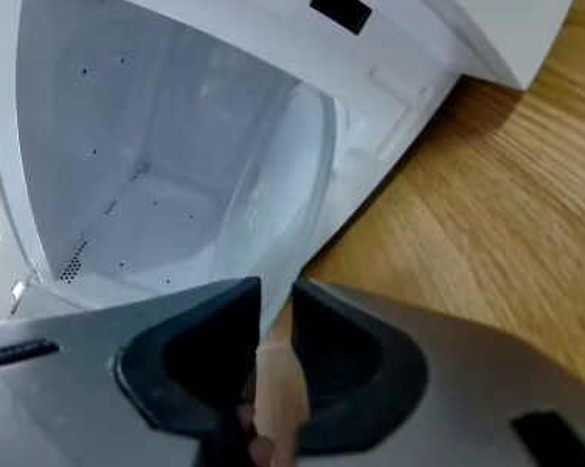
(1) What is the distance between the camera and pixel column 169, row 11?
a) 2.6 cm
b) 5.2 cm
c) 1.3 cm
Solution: b
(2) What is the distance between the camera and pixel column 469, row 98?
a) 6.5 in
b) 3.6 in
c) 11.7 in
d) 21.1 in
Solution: b
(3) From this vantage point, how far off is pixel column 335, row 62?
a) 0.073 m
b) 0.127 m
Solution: a
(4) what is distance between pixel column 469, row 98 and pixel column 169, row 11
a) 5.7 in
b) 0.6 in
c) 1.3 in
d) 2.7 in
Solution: a
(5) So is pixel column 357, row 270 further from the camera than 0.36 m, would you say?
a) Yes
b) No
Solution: b
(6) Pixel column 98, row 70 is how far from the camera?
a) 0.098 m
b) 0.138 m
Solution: b
